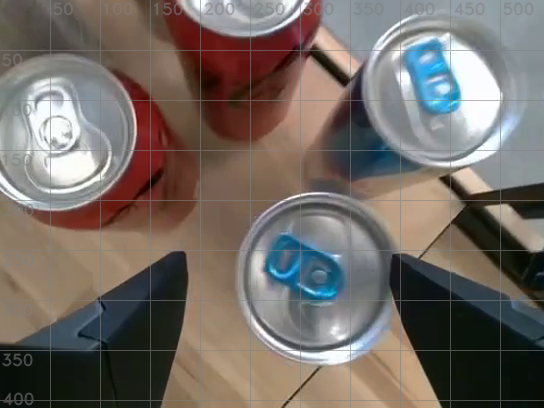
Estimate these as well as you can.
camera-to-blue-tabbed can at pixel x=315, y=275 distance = 12 cm.
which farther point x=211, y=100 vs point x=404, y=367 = Point x=404, y=367.
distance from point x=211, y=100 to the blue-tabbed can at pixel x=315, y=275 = 11 cm.
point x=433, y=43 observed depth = 12 cm.
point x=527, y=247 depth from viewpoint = 28 cm.
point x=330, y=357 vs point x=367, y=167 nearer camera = Point x=330, y=357.
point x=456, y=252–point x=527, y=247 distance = 5 cm.
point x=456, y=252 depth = 29 cm.
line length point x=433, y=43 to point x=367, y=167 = 5 cm.
